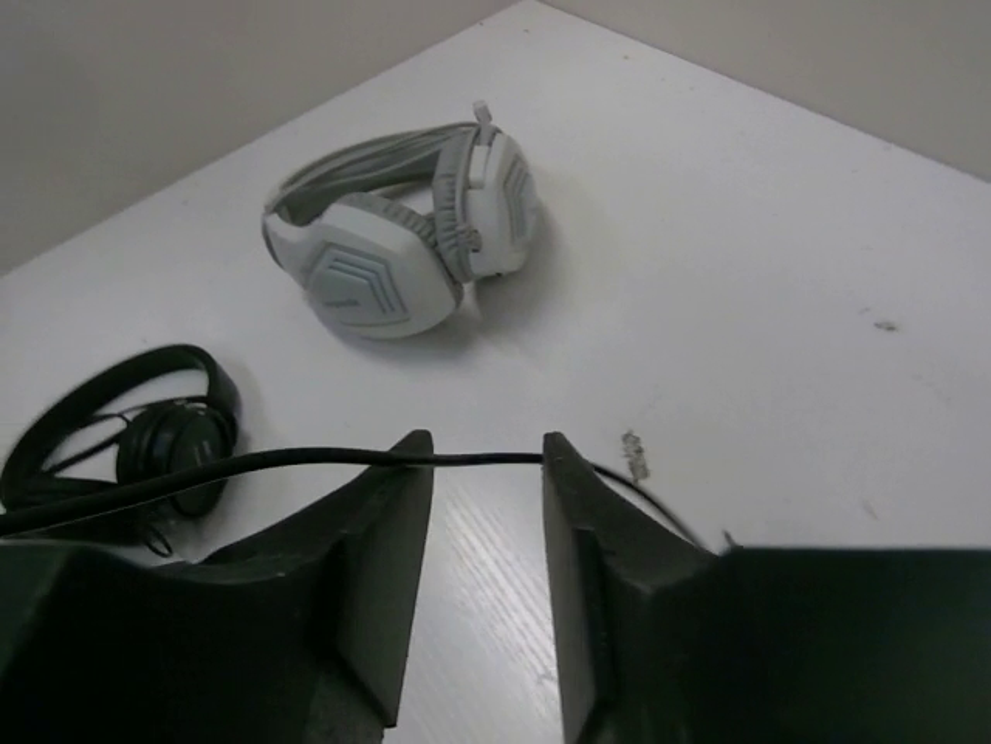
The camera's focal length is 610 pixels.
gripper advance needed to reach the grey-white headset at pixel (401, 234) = 20.8 centimetres.
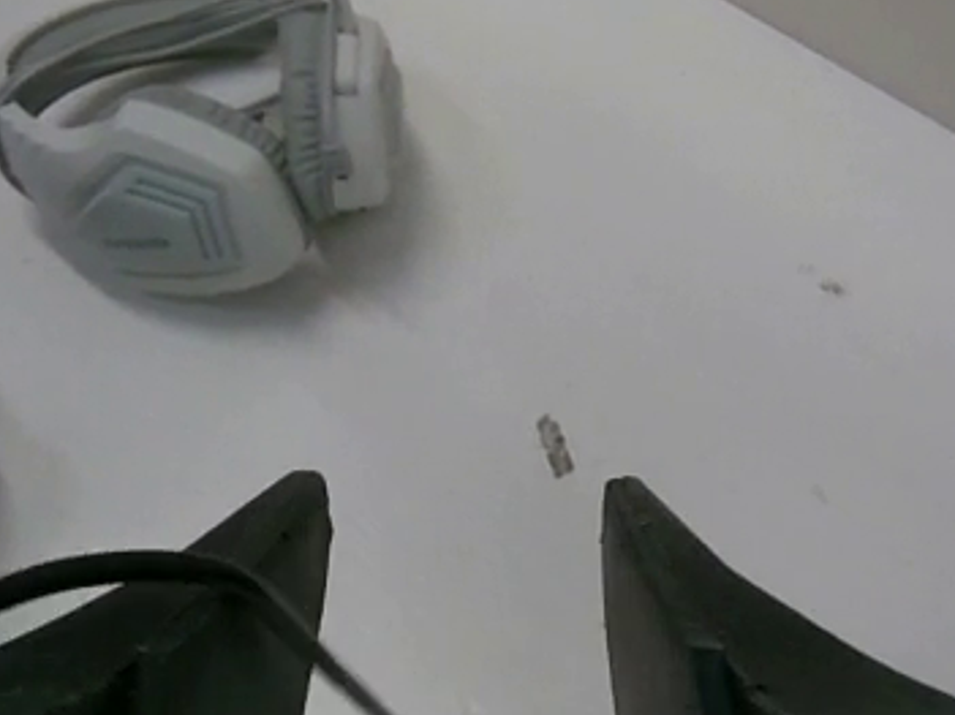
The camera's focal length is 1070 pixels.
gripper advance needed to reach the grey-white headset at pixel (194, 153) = 27.1 centimetres.
